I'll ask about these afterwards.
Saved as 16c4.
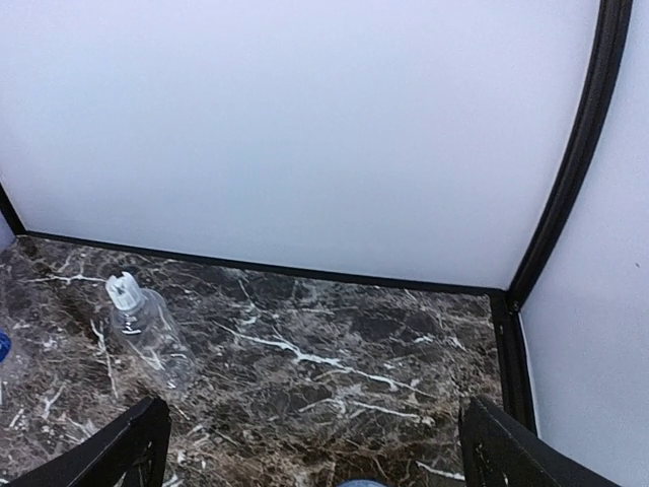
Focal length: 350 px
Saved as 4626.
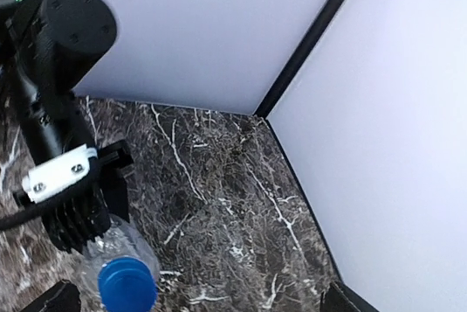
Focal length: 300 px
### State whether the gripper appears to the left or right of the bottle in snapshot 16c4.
Right

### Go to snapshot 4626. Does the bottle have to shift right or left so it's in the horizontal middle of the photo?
Right

